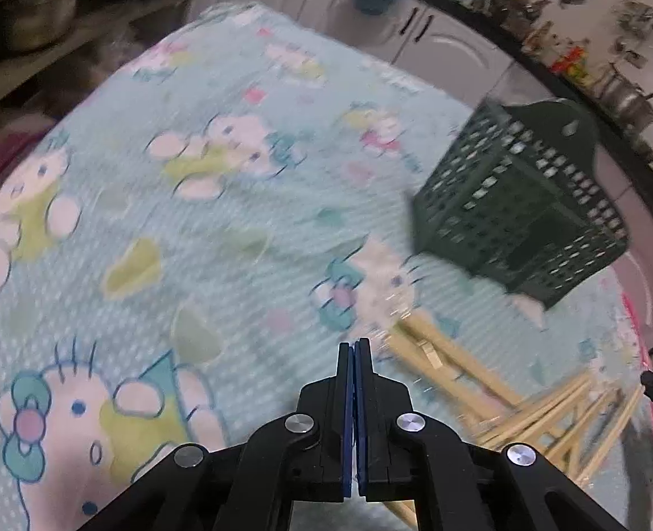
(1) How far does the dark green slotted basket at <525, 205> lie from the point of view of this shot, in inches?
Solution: 8.8 in.
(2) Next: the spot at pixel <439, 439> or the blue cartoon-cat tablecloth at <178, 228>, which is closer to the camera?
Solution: The spot at pixel <439, 439>.
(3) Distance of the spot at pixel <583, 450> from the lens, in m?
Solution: 0.213 m.
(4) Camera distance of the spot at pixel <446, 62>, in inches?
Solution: 45.1 in.
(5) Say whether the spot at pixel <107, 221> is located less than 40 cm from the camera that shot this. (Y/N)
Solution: Y.
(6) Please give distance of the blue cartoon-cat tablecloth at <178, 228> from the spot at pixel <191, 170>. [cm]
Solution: 5.5 cm.
